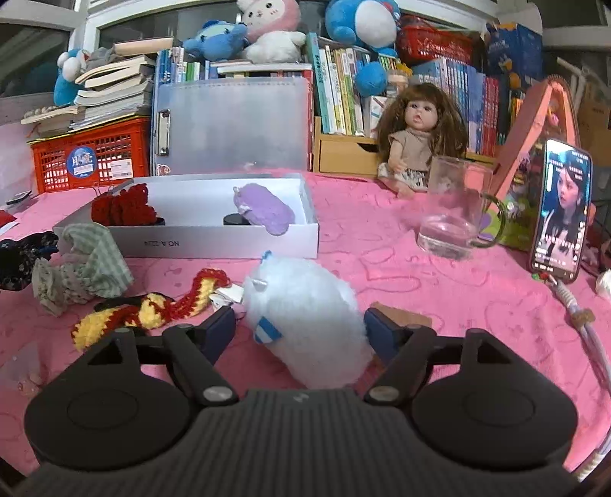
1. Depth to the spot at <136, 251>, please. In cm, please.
Close to 24.8 cm.
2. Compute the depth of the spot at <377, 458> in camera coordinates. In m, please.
It's 0.037 m away.
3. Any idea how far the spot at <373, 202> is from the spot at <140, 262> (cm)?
Approximately 34.3 cm.
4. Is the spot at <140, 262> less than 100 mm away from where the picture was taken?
Nope.
